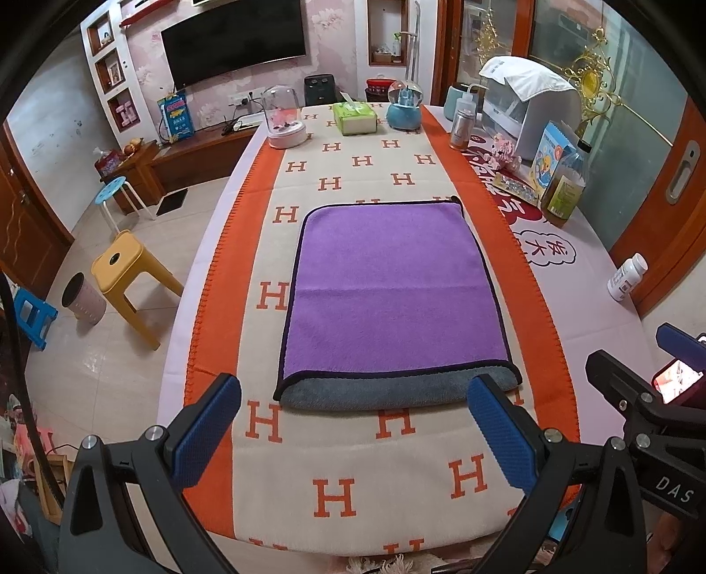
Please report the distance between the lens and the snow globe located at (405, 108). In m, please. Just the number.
0.597
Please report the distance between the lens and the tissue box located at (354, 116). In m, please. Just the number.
0.589
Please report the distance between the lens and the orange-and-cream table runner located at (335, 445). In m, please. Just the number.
0.265
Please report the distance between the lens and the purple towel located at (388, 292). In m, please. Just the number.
0.362
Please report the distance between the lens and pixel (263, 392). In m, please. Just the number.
0.298
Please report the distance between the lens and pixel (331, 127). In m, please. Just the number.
0.672
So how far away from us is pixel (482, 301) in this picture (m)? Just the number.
0.349
